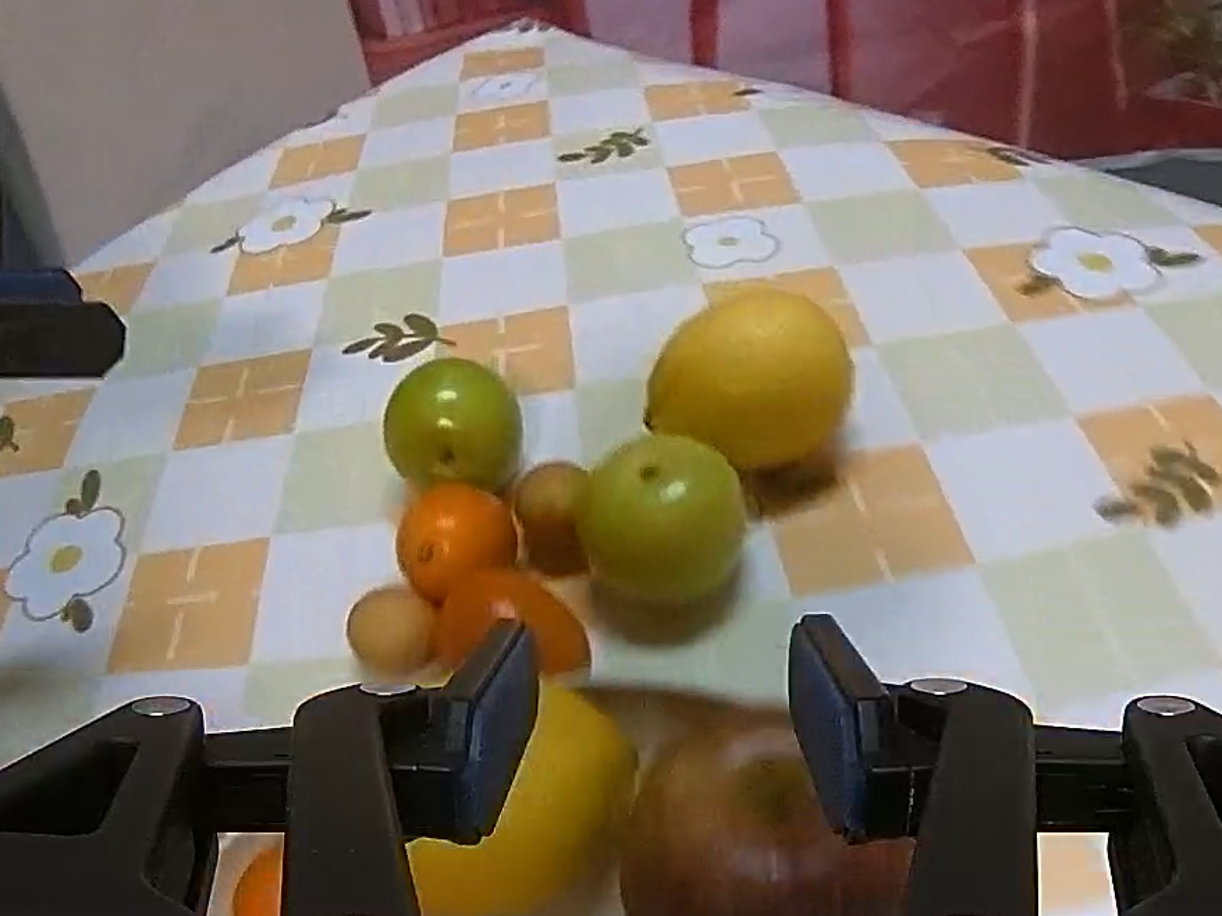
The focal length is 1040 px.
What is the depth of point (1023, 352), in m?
0.361
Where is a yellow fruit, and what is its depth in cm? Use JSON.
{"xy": [565, 809], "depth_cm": 20.2}
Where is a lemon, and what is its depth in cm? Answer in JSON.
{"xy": [759, 375], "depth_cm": 30.2}
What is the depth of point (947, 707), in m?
0.097
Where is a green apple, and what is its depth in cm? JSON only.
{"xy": [448, 419], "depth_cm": 31.5}
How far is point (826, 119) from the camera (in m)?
0.530
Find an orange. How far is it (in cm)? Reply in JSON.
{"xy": [457, 532], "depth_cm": 28.4}
